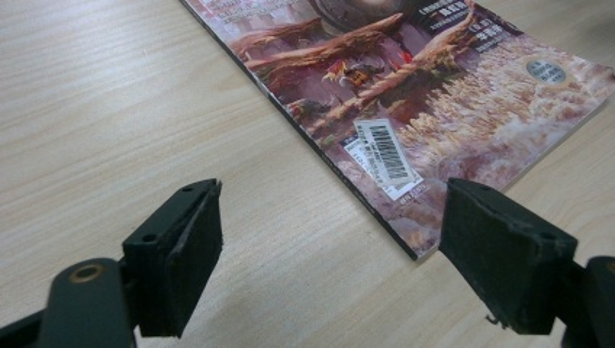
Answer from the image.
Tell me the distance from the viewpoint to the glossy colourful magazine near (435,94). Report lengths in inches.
7.2
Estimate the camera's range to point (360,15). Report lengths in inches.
8.6
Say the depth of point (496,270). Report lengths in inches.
2.9
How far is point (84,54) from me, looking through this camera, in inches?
7.4
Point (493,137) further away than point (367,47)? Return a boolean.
False
